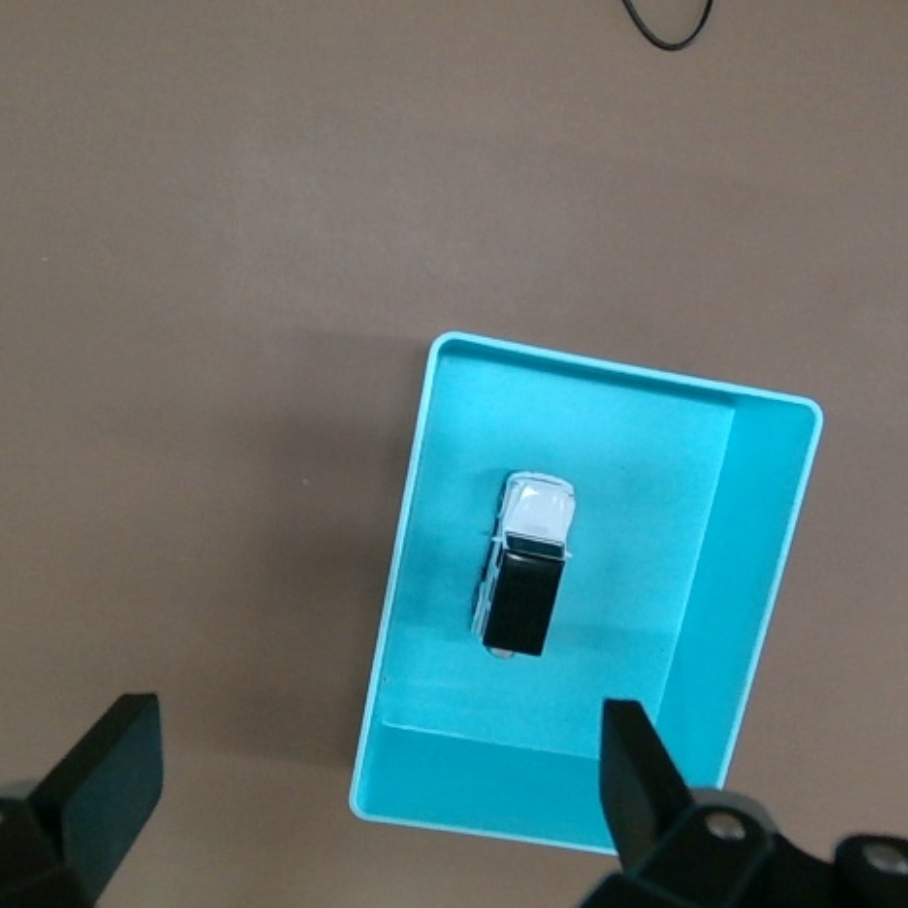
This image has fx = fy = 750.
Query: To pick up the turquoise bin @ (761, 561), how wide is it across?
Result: About 25.9 cm.
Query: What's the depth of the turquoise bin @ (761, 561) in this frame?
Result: About 48.2 cm.
